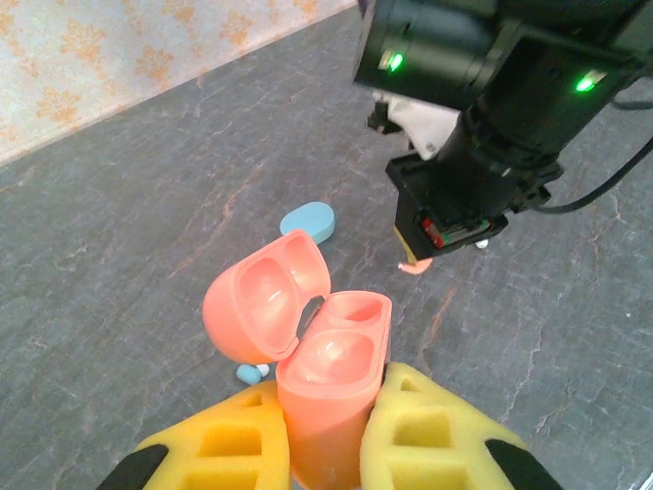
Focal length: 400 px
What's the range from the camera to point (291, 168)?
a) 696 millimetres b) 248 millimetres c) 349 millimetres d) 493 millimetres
d)
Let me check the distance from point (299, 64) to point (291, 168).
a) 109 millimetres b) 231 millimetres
b)
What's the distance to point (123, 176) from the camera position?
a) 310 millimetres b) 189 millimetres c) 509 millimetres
c)
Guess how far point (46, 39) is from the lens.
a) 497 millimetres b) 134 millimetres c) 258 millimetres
a)
